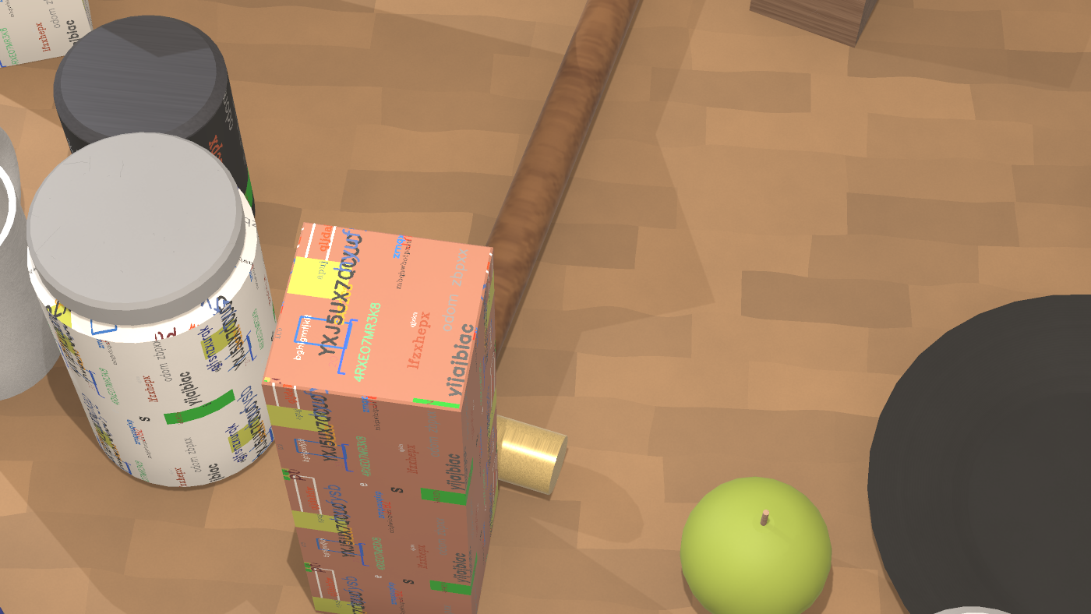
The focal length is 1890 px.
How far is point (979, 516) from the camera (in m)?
0.824
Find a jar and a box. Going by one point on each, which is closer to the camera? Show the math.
Jar: pixel (157, 305), depth ≈ 70.4 cm
Box: pixel (387, 418), depth ≈ 63.7 cm
Compare the depths: 63.7 < 70.4
Closer: box
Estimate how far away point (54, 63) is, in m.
0.950
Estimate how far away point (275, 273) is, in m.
0.888
